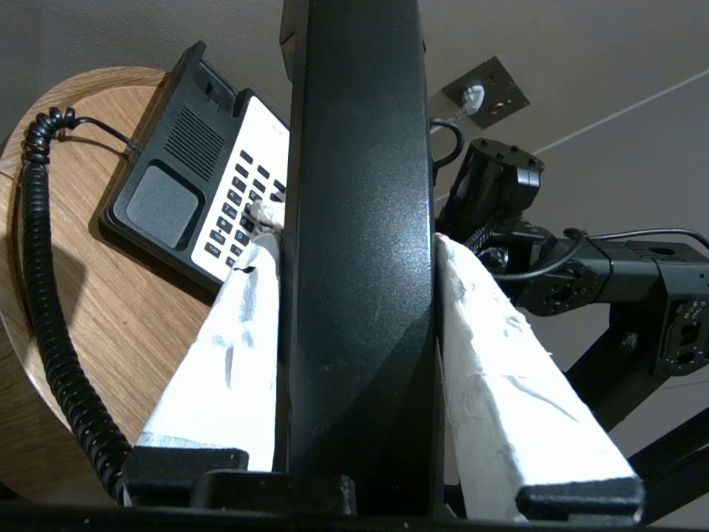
The phone handset at x=357, y=295 or the spot at x=66, y=174: which one is nearer the camera? Tell me briefly.

The phone handset at x=357, y=295 is closer.

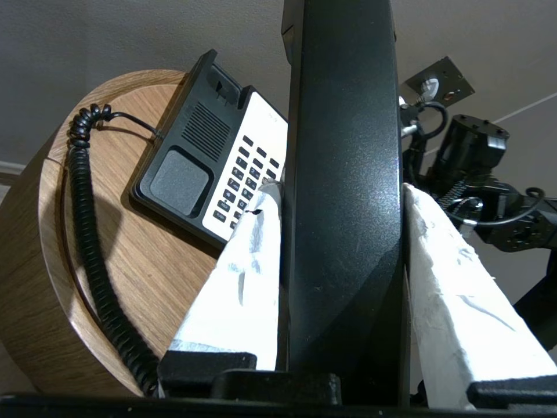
The spot at x=345, y=135 or the spot at x=266, y=128: which one is nearer the camera? Tell me briefly.

The spot at x=345, y=135 is closer.

